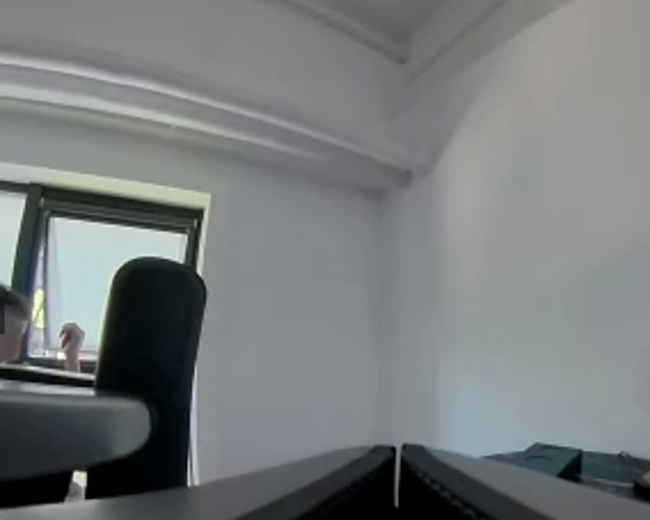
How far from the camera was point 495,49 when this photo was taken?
1.411m

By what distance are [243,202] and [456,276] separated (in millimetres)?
1136

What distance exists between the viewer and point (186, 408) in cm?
15.5

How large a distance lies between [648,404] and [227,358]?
166.1 centimetres

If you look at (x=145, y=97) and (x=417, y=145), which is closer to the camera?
(x=145, y=97)

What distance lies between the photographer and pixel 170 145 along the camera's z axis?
172.0 cm

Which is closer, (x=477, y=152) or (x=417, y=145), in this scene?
(x=477, y=152)

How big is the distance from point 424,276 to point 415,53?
5.476 feet

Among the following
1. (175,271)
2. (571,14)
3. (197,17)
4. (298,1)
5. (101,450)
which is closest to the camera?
(101,450)

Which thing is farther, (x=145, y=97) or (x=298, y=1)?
(x=298, y=1)

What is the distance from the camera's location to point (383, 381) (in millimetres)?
1946

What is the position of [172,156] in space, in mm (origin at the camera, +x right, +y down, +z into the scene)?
(-774, -513, 1719)

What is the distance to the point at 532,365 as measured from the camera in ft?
3.570

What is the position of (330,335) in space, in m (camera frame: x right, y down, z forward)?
(0.025, 0.416, 1.897)

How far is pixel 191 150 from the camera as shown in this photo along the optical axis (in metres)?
1.759

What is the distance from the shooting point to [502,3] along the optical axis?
1.542m

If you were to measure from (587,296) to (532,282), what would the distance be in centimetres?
22.8

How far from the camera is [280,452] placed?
167.1 centimetres

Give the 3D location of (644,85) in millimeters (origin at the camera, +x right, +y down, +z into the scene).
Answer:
(1010, -610, 772)

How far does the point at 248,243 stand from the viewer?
1.802 metres

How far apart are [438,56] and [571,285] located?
1.743m

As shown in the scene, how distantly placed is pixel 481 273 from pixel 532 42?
107.4 cm

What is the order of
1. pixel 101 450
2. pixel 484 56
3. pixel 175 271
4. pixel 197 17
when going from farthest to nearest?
pixel 197 17 → pixel 484 56 → pixel 175 271 → pixel 101 450
